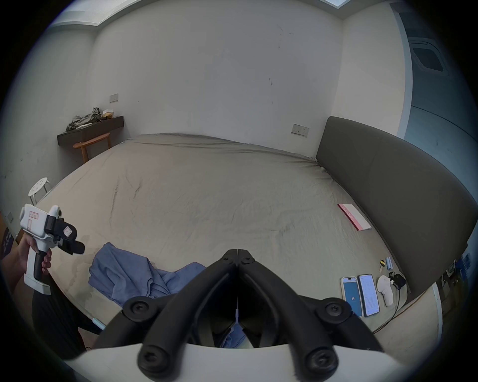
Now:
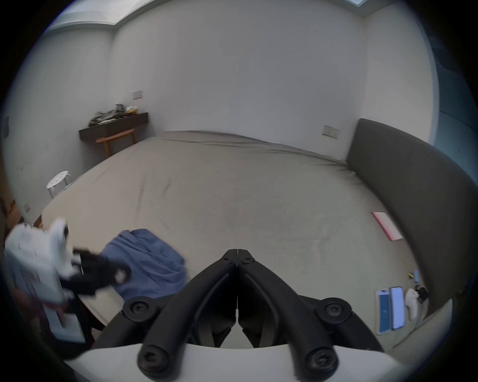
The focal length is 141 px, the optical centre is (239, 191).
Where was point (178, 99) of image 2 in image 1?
[151, 103]
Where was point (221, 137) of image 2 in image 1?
[192, 139]
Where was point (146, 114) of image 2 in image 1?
[122, 117]
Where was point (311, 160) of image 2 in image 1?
[279, 158]
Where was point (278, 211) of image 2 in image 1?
[239, 207]
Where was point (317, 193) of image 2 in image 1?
[281, 189]
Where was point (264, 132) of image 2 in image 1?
[234, 132]
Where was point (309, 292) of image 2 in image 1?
hidden
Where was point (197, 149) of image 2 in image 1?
[168, 152]
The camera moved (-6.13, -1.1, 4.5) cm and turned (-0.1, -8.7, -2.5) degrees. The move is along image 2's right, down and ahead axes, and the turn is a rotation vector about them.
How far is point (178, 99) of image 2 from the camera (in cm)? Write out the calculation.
Match in image 1: (151, 103)
Lens distortion: too large to triangulate
Depth by eye ≈ 118.5 cm
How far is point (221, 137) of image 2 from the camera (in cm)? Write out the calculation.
Match in image 1: (192, 139)
Lens distortion: small
Corrected for the turn = (192, 139) rotated by (0.1, 8.7, 2.5) degrees = (217, 139)
Parallax in x = 217 - 221 = -4 px, too small to triangulate
Depth by eye ≈ 122.9 cm
